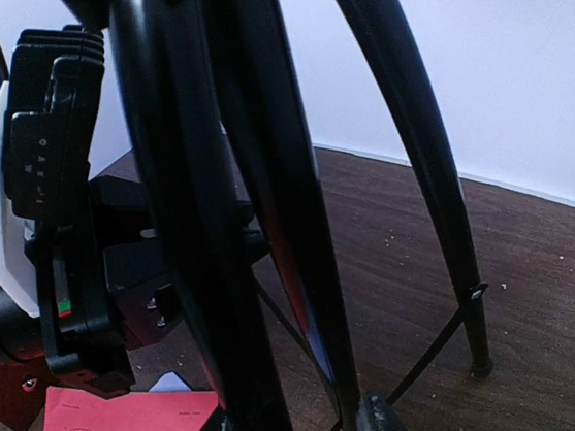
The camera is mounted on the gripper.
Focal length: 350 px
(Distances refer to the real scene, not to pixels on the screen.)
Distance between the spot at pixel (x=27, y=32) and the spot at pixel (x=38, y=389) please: 39cm
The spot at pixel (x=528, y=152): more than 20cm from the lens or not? yes
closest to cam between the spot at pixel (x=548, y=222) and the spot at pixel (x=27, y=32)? the spot at pixel (x=27, y=32)
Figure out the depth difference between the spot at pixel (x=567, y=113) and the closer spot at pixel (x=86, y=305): 21cm
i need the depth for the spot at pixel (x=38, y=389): 29cm
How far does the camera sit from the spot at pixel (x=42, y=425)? 27cm
